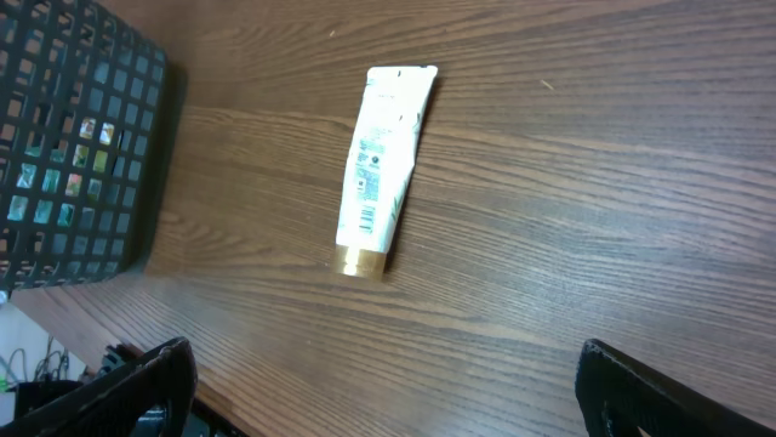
Horizontal centring requires the basket @ (81, 67) to move toward the right.
The side of the image the basket @ (81, 67) must move toward to reach the tube is the right.
The tube is the target; the vertical direction the basket @ (81, 67) needs to travel in the image is down.
